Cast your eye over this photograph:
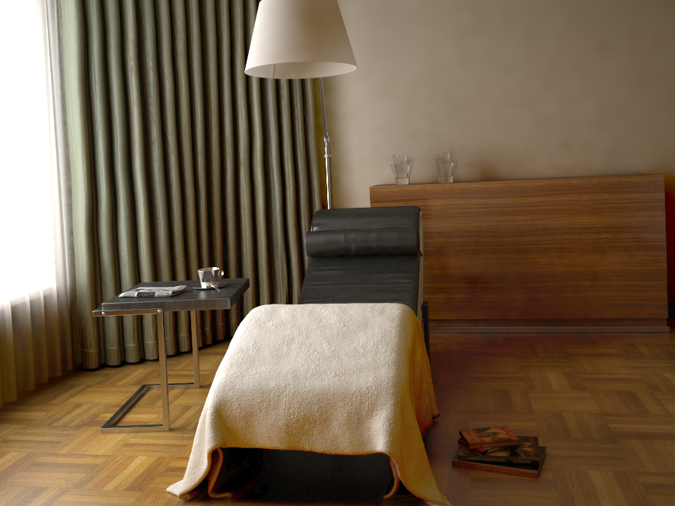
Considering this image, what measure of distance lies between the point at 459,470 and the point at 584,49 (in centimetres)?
295

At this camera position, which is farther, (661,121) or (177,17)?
(661,121)

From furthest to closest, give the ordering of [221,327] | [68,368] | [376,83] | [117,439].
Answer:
[376,83], [221,327], [68,368], [117,439]

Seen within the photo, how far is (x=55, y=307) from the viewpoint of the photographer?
134 inches

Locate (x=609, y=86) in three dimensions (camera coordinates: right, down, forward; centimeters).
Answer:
(171, -104, 414)

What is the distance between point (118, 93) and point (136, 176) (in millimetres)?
449

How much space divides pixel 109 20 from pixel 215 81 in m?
0.68

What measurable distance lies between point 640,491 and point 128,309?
1916 millimetres

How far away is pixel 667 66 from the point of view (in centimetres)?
406

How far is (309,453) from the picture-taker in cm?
248

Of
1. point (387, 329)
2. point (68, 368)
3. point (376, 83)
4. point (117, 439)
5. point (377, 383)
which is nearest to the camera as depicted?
point (377, 383)

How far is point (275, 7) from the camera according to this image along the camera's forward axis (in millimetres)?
2456

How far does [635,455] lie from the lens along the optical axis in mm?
2336

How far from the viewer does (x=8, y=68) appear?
120 inches

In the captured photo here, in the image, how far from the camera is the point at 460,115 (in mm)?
4319

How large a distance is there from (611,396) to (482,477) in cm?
97

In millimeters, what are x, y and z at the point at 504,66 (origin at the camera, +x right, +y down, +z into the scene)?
(1072, -1197, 4232)

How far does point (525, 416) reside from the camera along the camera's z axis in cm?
272

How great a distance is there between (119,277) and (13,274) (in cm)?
64

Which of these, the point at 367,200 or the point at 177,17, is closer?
the point at 177,17

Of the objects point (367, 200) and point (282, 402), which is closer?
point (282, 402)

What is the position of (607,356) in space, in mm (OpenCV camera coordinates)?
(1372, 522, 3466)

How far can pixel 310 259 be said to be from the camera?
11.3 ft
